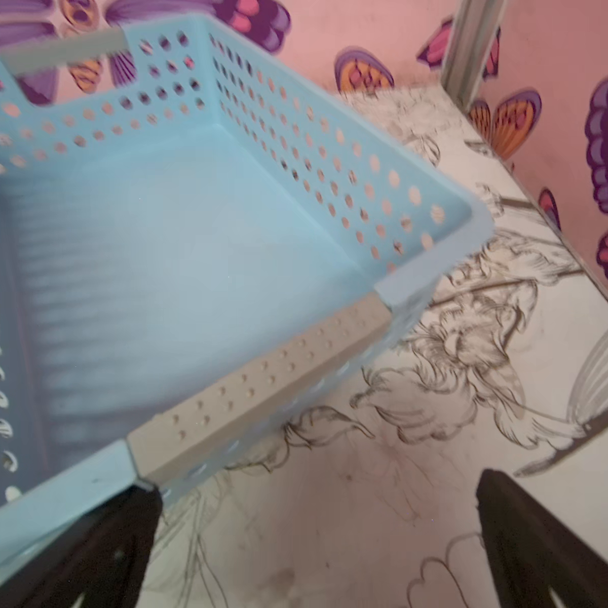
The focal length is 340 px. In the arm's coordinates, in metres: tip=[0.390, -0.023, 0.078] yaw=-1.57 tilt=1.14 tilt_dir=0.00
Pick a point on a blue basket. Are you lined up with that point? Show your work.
Blue basket: at (93, 252)
Where the gripper would land if lowered straight down: (316, 530)
Offset right in the image ≈ -0.153 m
Offset up in the image ≈ 0.148 m
Image right, in the arm's axes = (cos(yaw), sin(yaw)) = (cos(-1.57), sin(-1.57)) = (0.001, -1.000)
Image up, in the arm's axes = (-sin(yaw), cos(yaw)) = (1.000, 0.001)
Move = offset right · image right + offset up · image up = -0.153 · (0.001, -1.000) + 0.148 · (1.000, 0.001) = (0.148, 0.153) m
Target = tip + move = (0.390, -0.023) + (0.148, 0.153) = (0.538, 0.130) m
Length of the move = √(0.148² + 0.153²) = 0.213 m
Lined up (within 0.02 m)? 0.213 ≥ 0.02, so no
